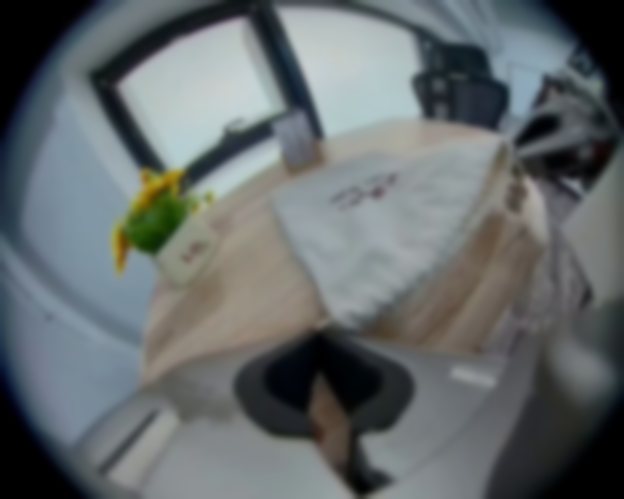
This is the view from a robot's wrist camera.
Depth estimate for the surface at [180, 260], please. 187 millimeters
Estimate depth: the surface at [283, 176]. 375 millimeters
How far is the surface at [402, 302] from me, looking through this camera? 110 millimeters
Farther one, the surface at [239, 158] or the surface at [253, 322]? the surface at [239, 158]
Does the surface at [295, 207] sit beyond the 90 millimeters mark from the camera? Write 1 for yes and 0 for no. 1
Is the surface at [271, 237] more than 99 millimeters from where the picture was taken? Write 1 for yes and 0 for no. 1
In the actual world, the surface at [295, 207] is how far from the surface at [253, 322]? 163 millimeters
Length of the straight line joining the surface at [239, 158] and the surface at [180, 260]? 783 millimeters
